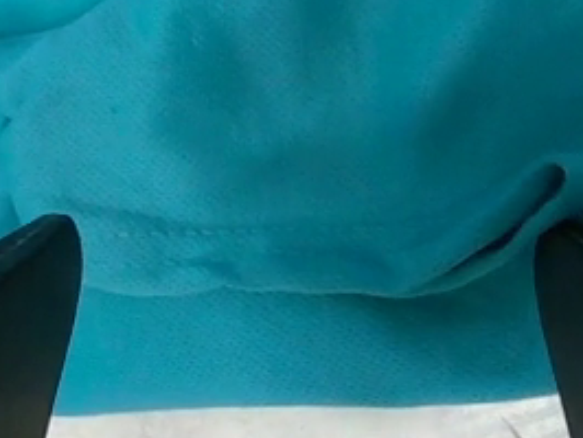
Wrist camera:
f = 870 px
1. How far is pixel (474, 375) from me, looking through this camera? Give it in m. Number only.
0.181
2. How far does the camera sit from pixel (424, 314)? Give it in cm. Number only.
18.5
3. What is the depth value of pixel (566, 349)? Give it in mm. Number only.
132
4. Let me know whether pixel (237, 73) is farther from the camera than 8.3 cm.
Yes.
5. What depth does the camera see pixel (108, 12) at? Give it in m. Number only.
0.194
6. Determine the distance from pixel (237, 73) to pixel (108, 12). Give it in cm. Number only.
3.6
